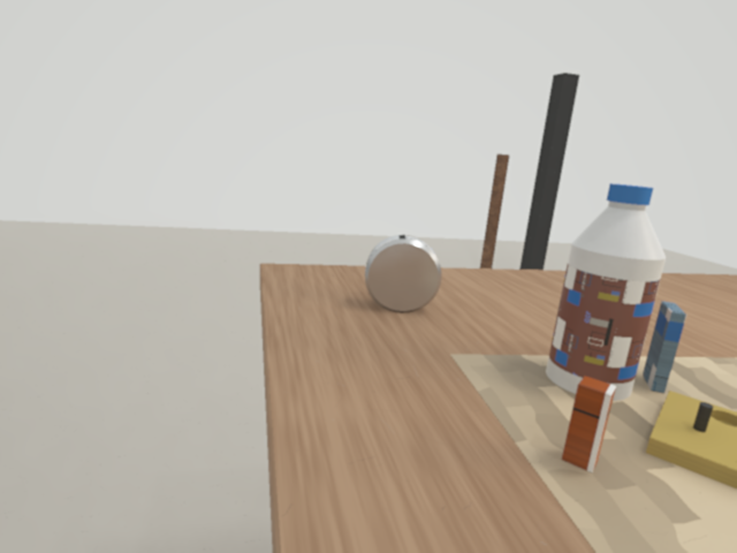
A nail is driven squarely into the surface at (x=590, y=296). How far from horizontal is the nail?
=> 0°
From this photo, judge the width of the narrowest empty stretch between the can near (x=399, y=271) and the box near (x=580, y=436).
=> 24.1cm
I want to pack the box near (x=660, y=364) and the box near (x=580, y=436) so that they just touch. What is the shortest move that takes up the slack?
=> 13.9cm
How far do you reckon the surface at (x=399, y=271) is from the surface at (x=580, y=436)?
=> 27.2cm
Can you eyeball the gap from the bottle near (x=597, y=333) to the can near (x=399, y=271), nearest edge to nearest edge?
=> 14.1cm
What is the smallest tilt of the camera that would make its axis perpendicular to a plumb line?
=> 15°
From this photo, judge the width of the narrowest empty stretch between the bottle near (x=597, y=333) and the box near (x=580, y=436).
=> 8.6cm
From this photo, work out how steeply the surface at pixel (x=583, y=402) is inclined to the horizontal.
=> 90°
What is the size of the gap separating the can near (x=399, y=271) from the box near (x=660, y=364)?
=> 20.5cm
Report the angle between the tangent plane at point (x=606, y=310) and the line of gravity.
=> 0°
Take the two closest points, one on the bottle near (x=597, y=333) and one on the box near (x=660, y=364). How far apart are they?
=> 1.6cm
